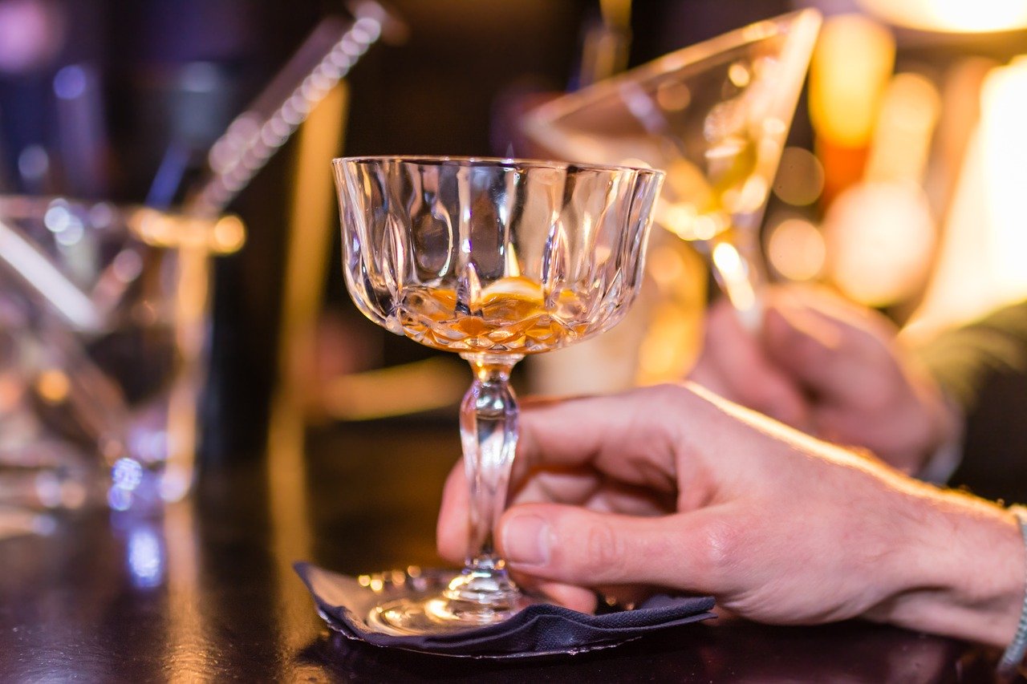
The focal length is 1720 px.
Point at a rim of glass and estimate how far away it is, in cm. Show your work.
Position in the image: (492, 163)
Edge pixels: (332, 160), (661, 172)
Span in the image = √((661 − 332)² + (172 − 160)²) = 329 px
Real span ≈ 8.8 cm
Depth = focal length × real span / span in the image = 1720 × 8.8 / 329 = 46.0 cm
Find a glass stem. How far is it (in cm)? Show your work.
Position in the image: (488, 481)
Edge pixels: (484, 610), (490, 355)
Span in the image = √((490 − 484)² + (610 − 355)²) = 255 px
Real span ≈ 7.5 cm
Depth = focal length × real span / span in the image = 1720 × 7.5 / 255 = 50.6 cm
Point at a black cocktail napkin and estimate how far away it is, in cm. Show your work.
Position in the image: (497, 637)
Edge pixels: (318, 606), (710, 615)
Span in the image = √((710 − 318)² + (615 − 606)²) = 392 px
Real span ≈ 10.8 cm
Depth = focal length × real span / span in the image = 1720 × 10.8 / 392 = 47.4 cm
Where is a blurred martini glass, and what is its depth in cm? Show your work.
Position in the image: (699, 135)
Edge pixels: (717, 37), (744, 324)
Span in the image = √((744 − 717)² + (324 − 37)²) = 288 px
Real span ≈ 12.4 cm
Depth = focal length × real span / span in the image = 1720 × 12.4 / 288 = 74.1 cm
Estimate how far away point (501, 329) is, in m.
0.478
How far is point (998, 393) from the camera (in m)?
0.932
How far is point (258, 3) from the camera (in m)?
0.861
